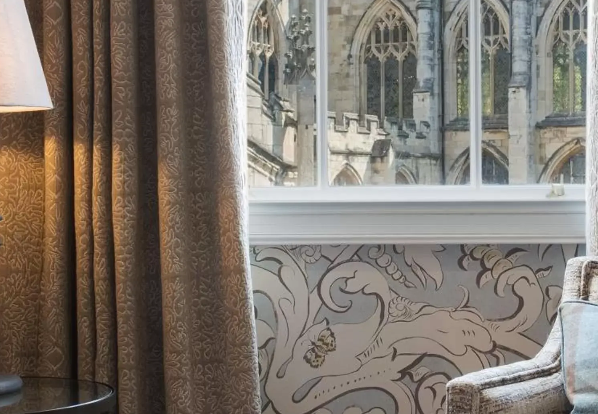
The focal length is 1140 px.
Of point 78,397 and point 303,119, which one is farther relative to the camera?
point 303,119

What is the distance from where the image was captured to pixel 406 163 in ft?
9.46

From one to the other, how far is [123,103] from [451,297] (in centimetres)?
90

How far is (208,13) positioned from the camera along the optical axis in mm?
2561

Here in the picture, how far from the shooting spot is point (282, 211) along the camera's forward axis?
2755mm

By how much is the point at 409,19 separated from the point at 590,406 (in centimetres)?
117

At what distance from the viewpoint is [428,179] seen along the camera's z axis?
9.45 ft

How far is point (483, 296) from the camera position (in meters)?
2.73

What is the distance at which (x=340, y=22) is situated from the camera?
2.89 metres

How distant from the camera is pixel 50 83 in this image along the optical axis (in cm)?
261

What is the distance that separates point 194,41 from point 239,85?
146 mm

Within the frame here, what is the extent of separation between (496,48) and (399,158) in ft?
1.22

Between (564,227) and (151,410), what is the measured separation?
1.06m

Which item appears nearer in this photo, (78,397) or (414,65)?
(78,397)

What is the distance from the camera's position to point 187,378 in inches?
100

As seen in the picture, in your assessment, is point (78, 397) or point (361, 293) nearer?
point (78, 397)

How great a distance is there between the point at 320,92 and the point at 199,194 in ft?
1.51

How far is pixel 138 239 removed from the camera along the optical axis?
8.54 feet

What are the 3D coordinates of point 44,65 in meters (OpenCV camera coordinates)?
(-0.58, -0.32, 2.62)

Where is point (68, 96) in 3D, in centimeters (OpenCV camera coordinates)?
(-53, -26, 264)

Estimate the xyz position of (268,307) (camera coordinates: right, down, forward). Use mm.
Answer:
(-73, 245, 2785)
